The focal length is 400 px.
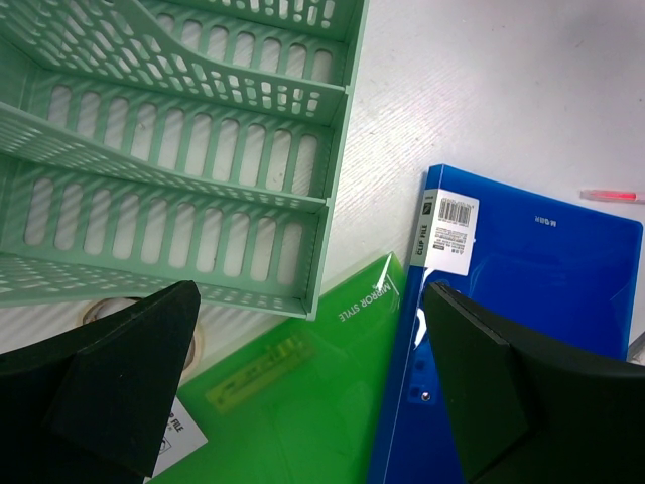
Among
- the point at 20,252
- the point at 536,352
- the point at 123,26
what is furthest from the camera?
the point at 20,252

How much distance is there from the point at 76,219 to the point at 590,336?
0.48m

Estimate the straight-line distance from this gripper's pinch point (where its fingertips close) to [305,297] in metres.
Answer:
0.19

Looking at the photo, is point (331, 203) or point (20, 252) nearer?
point (331, 203)

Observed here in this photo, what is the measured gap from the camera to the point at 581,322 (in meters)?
0.38

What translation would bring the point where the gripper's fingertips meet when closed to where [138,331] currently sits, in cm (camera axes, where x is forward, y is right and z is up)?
(-4.6, -4.3, -0.6)

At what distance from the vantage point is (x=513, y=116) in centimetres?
38.0

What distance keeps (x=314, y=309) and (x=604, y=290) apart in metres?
0.31

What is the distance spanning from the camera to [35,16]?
0.791 feet

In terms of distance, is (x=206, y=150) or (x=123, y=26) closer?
(x=123, y=26)

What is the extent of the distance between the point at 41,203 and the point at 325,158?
24.2 cm

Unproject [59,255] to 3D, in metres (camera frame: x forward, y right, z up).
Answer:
(0.327, -0.222, -0.007)

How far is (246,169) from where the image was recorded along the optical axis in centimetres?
34.8

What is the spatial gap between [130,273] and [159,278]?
2.5 cm

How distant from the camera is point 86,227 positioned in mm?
330

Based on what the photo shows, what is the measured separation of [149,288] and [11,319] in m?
0.15

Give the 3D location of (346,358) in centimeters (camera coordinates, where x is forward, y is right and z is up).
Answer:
(35.2, 1.9, -9.9)

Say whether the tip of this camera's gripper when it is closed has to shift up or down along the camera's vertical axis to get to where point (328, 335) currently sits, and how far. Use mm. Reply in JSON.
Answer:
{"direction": "down", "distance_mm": 62}

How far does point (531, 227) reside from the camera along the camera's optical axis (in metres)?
0.37

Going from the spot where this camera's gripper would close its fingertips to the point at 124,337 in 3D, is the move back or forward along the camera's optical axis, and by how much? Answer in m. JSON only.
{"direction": "back", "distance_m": 0.054}

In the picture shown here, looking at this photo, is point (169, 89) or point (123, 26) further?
point (169, 89)

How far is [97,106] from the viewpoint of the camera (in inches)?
13.00

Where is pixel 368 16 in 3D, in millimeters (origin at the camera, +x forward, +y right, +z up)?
(363, 40, 214)

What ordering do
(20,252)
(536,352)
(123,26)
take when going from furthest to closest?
(20,252) > (123,26) > (536,352)

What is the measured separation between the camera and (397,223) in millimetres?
365

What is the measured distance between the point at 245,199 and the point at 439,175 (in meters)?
0.17

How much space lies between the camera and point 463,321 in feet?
0.36
